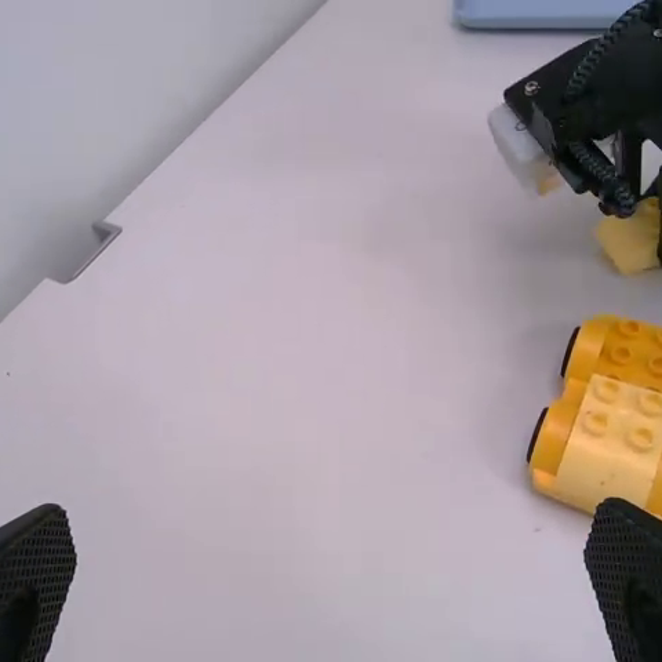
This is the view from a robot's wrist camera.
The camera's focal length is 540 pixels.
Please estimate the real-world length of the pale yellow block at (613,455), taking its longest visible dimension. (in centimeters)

~5.1 cm

